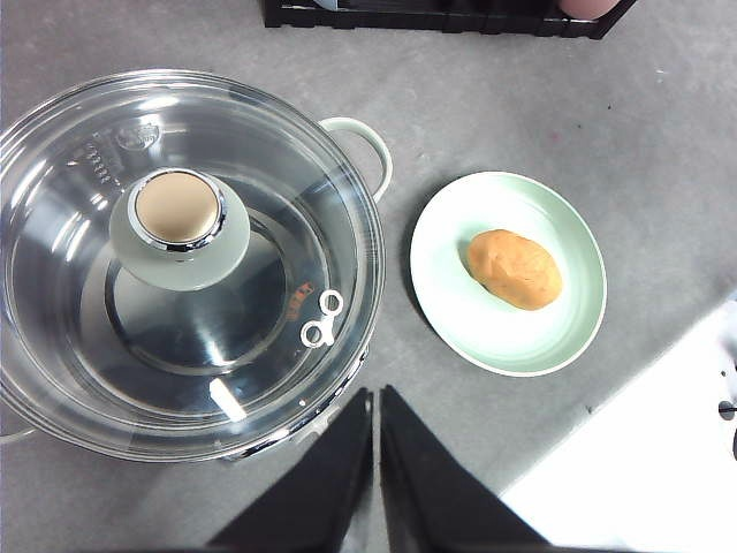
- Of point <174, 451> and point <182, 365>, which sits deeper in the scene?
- Point <182, 365>.
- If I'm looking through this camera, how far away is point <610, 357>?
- 52.7 centimetres.
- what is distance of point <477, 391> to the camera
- 48.5 centimetres.
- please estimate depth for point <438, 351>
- 48.8 centimetres.
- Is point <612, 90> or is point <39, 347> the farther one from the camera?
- Point <612, 90>.
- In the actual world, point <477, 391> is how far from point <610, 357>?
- 14.9 centimetres.
